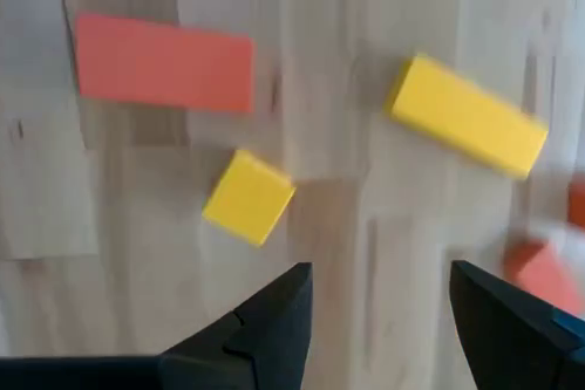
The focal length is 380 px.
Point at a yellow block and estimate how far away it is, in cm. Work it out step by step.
Position in the image: (442, 104)
Opposite edges: (453, 147), (482, 90)
Size in pixels = √((482 − 453)² + (147 − 90)²) = 64 px
True size ≈ 3.2 cm
Distance from the camera = focal length × true size ÷ size in pixels = 380 × 3.2 ÷ 64 = 19.0 cm
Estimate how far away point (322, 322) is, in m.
0.218
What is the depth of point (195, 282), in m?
0.194
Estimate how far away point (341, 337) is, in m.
0.224
